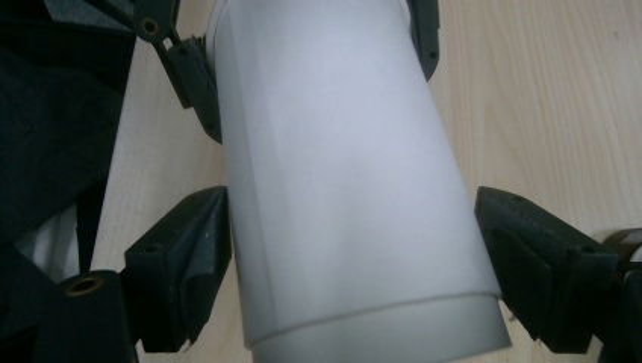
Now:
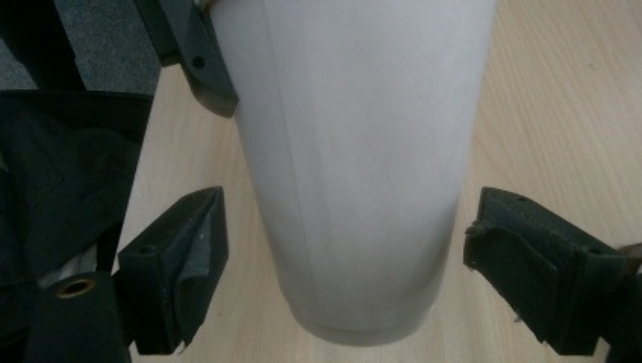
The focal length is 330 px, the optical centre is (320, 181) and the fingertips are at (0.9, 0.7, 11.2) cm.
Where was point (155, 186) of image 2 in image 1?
[140, 150]
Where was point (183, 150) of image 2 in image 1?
[172, 110]
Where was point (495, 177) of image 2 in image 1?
[505, 155]
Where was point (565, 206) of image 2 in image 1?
[570, 189]
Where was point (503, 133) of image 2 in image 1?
[518, 107]
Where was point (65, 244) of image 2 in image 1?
[41, 203]
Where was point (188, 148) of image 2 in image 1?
[177, 108]
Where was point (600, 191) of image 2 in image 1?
[606, 173]
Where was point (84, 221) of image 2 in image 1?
[59, 177]
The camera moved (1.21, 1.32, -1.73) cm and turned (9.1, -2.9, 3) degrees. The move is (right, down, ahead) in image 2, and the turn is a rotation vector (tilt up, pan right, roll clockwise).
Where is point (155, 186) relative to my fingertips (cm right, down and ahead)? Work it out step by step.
In image 1: (140, 150)
Lens distortion: small
Corrected for the turn = (140, 150) rotated by (-9.1, 2.9, -3) degrees = (161, 211)
Shift in y = 211 - 186 = 25 px
Pixels from centre = 211 - 181 = 30 px
Depth = (focal length * move down - pixels from centre * move ahead) / shift = (330 * 1.32 - 30 * (-1.73)) / 25 = (435.6 - (-51.9)) / 25 = 487.5 / 25 = 19.5 cm
Right of the camera = (x - centre x) * depth / focal length = (155 - 320) * 19.5 / 330 = -9.8 cm
Down from the camera = (y - centre y) * depth / focal length = (186 - 181) * 19.5 / 330 = 0.3 cm
Offset = (right, down, depth) - fingertips = (-9.8, 0.3, 19.5) - (0.9, 0.7, 11.2) = (-10.7, -0.4, 8.3) cm
Would closing now pinch that exact spot? no
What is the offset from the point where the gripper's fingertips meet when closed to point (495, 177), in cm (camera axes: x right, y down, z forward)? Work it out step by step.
In image 1: (505, 155)
Lens distortion: small
Corrected for the turn = (505, 155) rotated by (-9.1, 2.9, -3) degrees = (527, 197)
Shift in x = 527 - 495 = 32 px
Pixels from centre = 527 - 320 = 207 px
Depth = (focal length * move right - pixels from centre * move ahead) / shift = (330 * 1.21 - 207 * (-1.73)) / 32 = (399.3 - (-358.11)) / 32 = 757.41 / 32 = 23.7 cm
Right of the camera = (x - centre x) * depth / focal length = (495 - 320) * 23.7 / 330 = 12.6 cm
Down from the camera = (y - centre y) * depth / focal length = (177 - 181) * 23.7 / 330 = -0.3 cm
Offset = (right, down, depth) - fingertips = (12.6, -0.3, 23.7) - (0.9, 0.7, 11.2) = (11.7, -1.0, 12.5) cm
Would closing now pinch that exact spot? no
